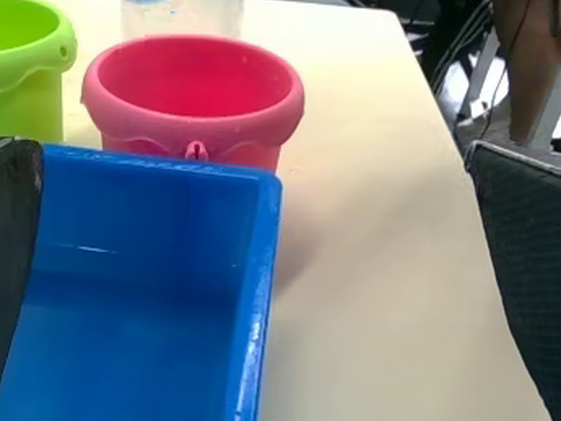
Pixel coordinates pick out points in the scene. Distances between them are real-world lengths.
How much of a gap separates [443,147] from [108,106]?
260 millimetres

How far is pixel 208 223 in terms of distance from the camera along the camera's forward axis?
0.278 metres

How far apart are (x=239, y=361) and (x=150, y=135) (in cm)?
12.8

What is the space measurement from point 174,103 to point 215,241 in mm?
117

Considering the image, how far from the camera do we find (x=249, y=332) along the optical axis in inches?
7.98

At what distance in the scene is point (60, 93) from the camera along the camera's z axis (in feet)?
1.180

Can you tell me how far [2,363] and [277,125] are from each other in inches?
9.17

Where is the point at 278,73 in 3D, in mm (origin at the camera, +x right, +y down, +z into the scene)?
(-1, -72, 336)

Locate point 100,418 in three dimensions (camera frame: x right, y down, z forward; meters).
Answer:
(-0.068, 0.079, 0.239)

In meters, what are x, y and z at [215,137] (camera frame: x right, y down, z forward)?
(-0.029, -0.033, 0.283)

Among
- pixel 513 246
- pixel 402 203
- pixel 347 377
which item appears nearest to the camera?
pixel 513 246

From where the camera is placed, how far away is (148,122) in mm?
282

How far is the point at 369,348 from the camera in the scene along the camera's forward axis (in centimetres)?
30.1

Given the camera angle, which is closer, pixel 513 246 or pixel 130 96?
pixel 513 246

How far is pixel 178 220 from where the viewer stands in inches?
10.98

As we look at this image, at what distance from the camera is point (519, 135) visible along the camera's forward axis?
1.369m

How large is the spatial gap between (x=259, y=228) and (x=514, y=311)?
15.7 cm

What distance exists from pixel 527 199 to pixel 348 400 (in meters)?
0.203

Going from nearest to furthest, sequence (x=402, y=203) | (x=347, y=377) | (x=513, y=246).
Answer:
(x=513, y=246) < (x=347, y=377) < (x=402, y=203)

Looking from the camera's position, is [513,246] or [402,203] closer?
[513,246]

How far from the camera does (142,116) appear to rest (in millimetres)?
283

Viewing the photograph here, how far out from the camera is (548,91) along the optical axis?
1276mm

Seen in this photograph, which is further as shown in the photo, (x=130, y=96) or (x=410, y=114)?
(x=410, y=114)
